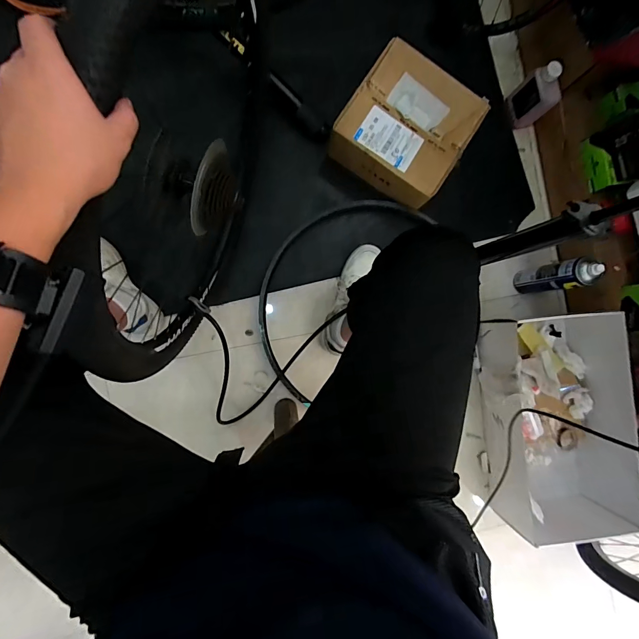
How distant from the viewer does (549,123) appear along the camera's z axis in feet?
3.18

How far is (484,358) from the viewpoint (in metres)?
0.93

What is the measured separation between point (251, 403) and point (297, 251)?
1.290 ft

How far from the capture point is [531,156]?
3.374ft

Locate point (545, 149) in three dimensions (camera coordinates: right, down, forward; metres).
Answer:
(0.609, -0.458, 1.001)

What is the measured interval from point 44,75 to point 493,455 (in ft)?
3.60

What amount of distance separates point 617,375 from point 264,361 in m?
0.85

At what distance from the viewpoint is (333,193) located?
99.0cm

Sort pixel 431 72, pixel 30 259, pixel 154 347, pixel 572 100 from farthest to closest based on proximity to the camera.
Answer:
pixel 572 100, pixel 431 72, pixel 154 347, pixel 30 259

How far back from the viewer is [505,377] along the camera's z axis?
85.5cm

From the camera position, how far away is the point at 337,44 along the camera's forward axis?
3.159 feet

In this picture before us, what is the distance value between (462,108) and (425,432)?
77.3 centimetres

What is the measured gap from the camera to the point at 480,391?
0.97 meters

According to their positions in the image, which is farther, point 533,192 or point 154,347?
point 533,192

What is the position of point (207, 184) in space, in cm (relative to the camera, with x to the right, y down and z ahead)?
(-17.0, -20.5, 56.2)

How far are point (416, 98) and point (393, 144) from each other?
4.47 inches

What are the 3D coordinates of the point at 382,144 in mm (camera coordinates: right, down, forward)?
(145, -400, 849)

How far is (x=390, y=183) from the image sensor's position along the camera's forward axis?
895 millimetres

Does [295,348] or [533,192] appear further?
[533,192]

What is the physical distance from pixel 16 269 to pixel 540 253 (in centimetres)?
117.1

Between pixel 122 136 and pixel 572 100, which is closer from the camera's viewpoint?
pixel 122 136

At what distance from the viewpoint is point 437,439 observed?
44.7 cm

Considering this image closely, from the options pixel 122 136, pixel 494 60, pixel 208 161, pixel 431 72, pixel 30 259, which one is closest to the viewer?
pixel 30 259
